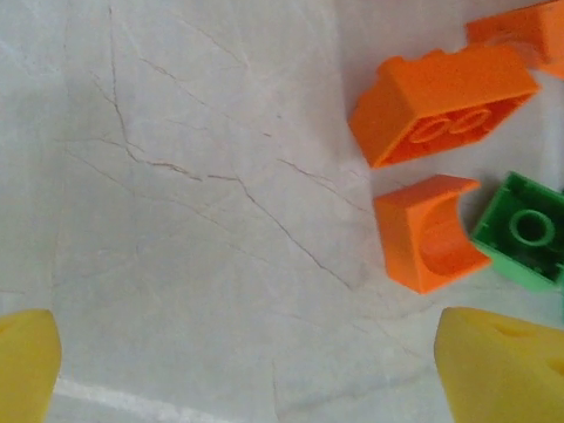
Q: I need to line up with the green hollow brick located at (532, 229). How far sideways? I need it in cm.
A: right: 11 centimeters
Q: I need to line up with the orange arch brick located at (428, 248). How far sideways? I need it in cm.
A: right: 6 centimeters
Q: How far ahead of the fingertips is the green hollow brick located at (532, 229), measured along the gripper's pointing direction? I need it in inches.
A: 3 inches
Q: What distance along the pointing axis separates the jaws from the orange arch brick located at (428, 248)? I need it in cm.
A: 6 centimeters
